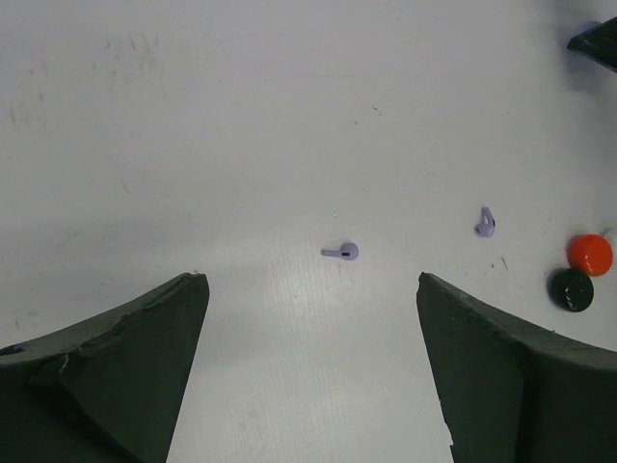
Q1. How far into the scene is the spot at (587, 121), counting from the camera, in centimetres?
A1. 46.9cm

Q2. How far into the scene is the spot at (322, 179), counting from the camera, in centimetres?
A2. 35.8cm

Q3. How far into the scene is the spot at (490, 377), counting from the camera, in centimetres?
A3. 8.7cm

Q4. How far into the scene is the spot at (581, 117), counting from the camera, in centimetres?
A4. 46.6cm

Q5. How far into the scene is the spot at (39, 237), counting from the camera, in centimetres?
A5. 28.6cm

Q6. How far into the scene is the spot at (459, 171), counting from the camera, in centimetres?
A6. 40.4cm

